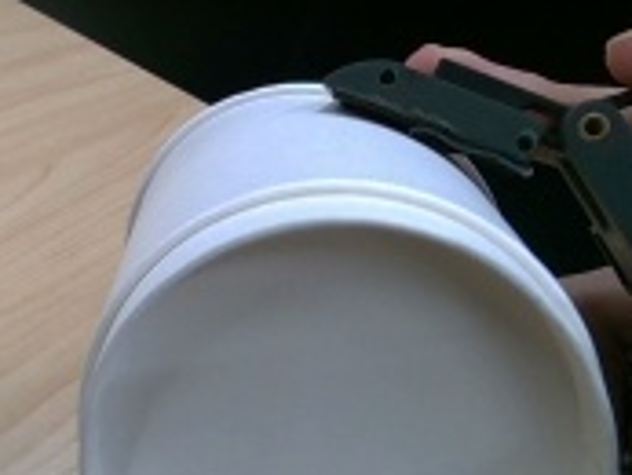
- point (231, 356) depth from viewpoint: 109 mm
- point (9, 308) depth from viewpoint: 314 mm
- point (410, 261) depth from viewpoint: 107 mm
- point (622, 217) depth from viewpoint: 141 mm
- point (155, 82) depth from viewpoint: 540 mm
